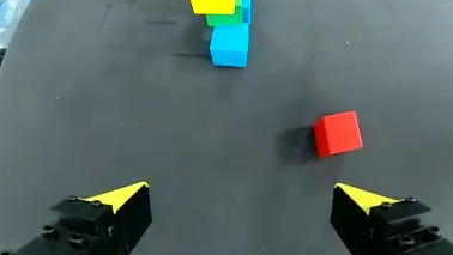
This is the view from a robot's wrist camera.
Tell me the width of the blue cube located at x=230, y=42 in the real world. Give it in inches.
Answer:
1.3 inches
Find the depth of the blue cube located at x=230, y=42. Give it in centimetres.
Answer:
20.8 centimetres
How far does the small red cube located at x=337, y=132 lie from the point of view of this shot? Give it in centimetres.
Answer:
18.6 centimetres
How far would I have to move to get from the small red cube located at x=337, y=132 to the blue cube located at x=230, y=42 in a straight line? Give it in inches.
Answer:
4.5 inches
